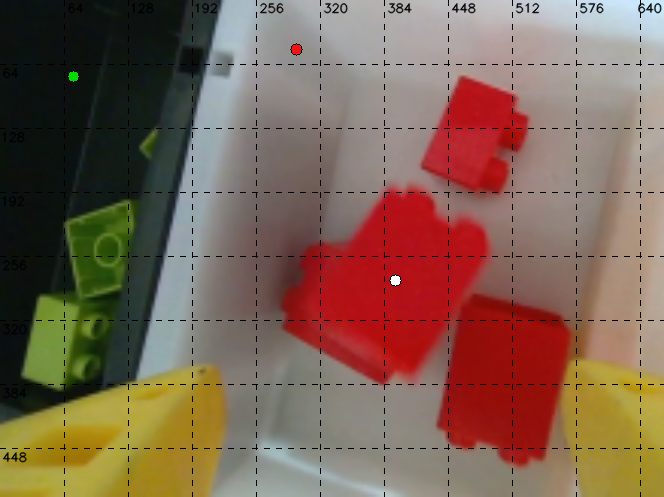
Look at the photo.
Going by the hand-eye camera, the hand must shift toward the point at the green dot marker up.
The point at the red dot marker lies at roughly 15.3 centimeters from the camera.
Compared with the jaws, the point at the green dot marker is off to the left.
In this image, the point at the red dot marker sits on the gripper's left.
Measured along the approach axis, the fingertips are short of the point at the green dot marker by 15.3 centimeters.
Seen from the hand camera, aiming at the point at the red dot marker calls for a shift up.
